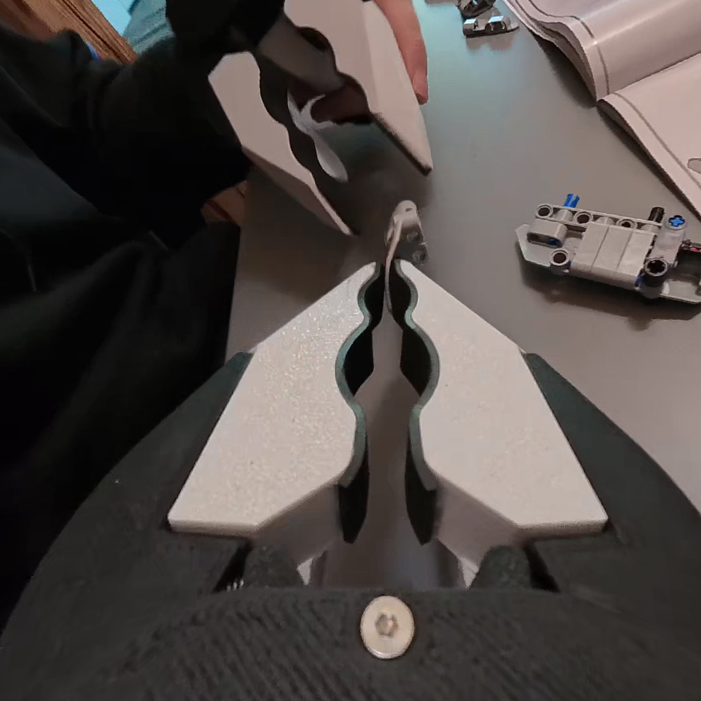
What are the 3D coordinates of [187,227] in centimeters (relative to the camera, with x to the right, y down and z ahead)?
(-15.2, -12.0, 44.3)

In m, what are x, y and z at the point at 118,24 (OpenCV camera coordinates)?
(-2.012, -2.869, 3.938)

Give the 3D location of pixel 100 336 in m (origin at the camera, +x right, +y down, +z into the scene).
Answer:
(-0.145, -0.011, 0.285)

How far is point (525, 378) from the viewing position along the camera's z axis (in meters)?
0.09

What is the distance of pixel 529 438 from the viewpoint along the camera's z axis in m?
0.08

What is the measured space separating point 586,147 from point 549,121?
0.03m

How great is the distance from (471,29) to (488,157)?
12.9cm

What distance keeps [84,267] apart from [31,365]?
88mm

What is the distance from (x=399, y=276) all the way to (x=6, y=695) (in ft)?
0.32

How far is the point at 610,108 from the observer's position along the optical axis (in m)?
0.20

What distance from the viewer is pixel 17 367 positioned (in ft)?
0.78

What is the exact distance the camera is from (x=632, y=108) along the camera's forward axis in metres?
0.19

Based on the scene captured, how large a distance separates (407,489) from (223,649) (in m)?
0.04

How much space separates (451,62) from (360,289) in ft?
0.85

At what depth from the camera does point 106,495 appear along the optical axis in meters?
0.07

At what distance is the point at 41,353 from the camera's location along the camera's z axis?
249 mm

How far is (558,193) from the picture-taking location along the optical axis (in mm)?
199

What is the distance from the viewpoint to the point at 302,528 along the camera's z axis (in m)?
0.07
